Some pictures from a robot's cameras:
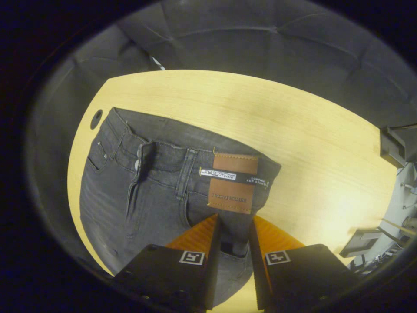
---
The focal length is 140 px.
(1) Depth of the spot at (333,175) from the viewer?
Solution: about 11.6 centimetres
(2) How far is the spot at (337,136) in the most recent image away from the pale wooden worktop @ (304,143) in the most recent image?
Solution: about 5.8 centimetres
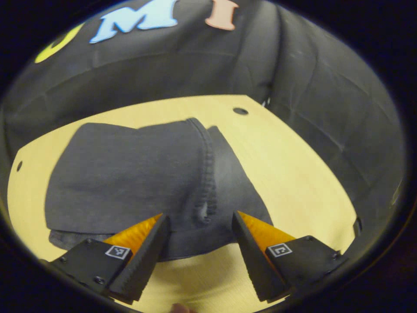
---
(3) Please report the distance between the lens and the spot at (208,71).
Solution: about 44.6 centimetres
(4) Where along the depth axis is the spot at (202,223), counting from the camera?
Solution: about 14.0 centimetres
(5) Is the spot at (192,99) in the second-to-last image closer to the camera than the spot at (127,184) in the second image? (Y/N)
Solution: N
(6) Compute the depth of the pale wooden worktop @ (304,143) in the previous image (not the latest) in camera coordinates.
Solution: about 13.5 centimetres
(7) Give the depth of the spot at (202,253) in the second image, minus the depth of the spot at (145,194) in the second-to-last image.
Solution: -5.1 centimetres
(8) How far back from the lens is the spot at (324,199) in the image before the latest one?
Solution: about 11.4 centimetres
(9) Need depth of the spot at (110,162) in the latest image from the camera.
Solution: about 17.1 centimetres
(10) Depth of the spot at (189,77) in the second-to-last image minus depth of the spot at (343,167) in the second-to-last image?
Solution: about 9.0 centimetres
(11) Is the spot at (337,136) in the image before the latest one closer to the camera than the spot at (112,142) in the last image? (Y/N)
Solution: Y
